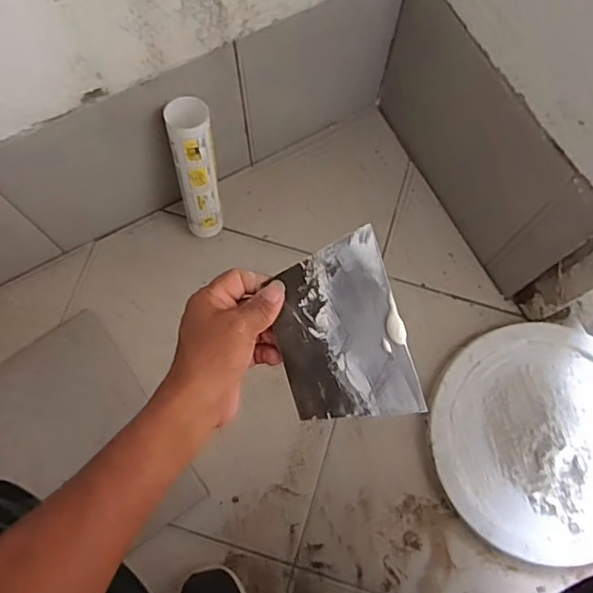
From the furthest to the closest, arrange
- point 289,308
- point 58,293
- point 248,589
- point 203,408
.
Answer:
point 58,293, point 248,589, point 289,308, point 203,408

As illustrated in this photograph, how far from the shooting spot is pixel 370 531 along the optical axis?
754 millimetres

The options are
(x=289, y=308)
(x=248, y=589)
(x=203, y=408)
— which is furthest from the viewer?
(x=248, y=589)

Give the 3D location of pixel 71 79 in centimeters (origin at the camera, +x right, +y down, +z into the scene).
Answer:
(-21.4, -20.7, 54.6)

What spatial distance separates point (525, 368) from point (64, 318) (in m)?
0.658

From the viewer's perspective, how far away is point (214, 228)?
84.2cm

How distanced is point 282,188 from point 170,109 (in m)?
0.278

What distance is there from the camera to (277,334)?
468 mm

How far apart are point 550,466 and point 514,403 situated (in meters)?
0.089

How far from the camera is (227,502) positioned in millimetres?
757

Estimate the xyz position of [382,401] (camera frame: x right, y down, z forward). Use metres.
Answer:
(0.068, 0.083, 0.453)

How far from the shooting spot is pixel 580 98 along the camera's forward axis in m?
0.519

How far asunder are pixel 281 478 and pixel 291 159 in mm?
473

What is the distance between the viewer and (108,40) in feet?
1.737

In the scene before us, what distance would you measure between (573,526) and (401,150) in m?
0.581

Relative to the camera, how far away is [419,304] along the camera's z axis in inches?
32.98

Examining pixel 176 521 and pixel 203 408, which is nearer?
pixel 203 408

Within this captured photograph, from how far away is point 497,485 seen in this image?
75.9 cm

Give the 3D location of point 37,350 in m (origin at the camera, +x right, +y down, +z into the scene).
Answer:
(-0.363, 0.076, 0.803)

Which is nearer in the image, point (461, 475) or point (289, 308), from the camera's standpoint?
point (289, 308)

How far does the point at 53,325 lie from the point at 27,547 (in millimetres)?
518

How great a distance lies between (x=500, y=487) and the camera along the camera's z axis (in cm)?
75.8

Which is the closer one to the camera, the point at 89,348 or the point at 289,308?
the point at 289,308
